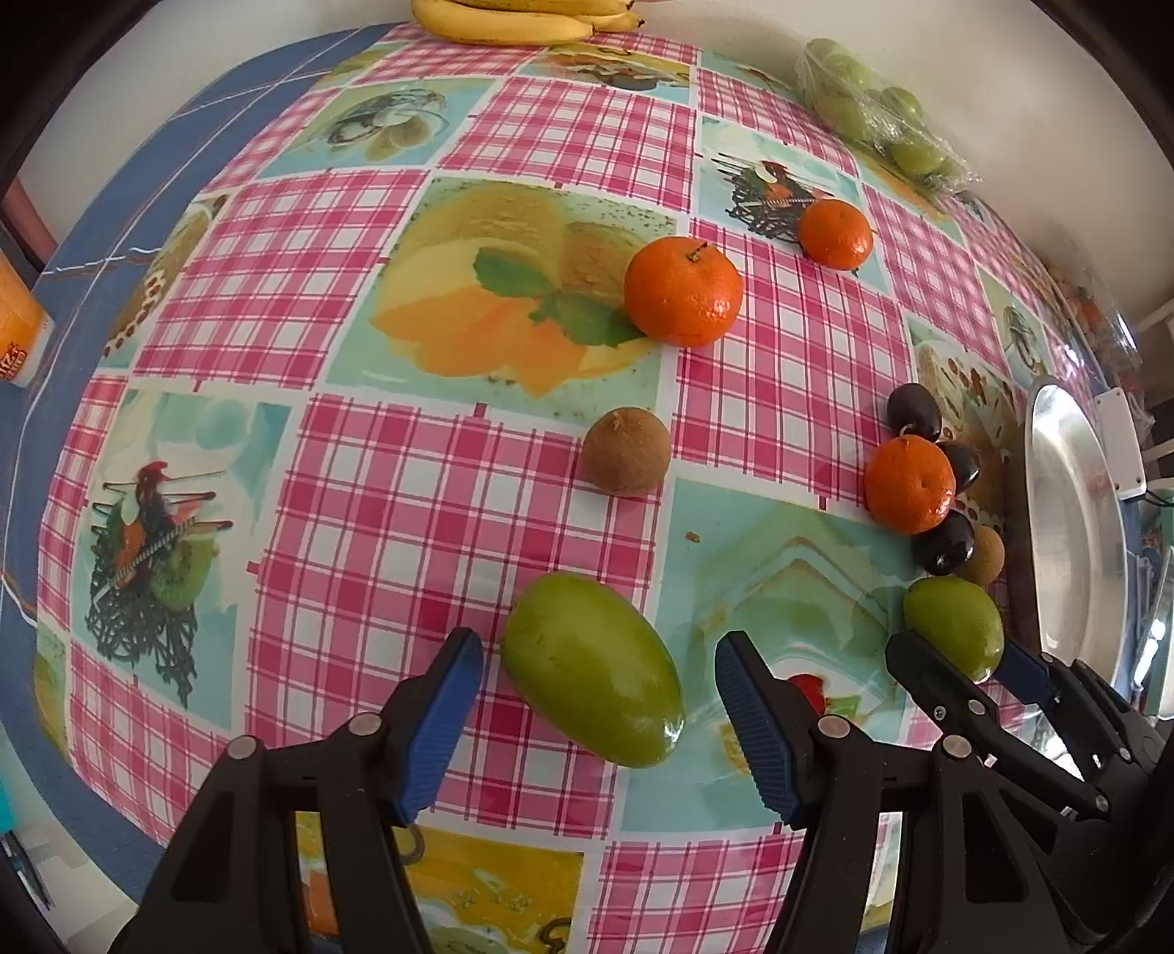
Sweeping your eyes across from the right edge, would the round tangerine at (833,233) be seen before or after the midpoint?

Before.

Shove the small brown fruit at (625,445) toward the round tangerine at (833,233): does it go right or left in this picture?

Right.

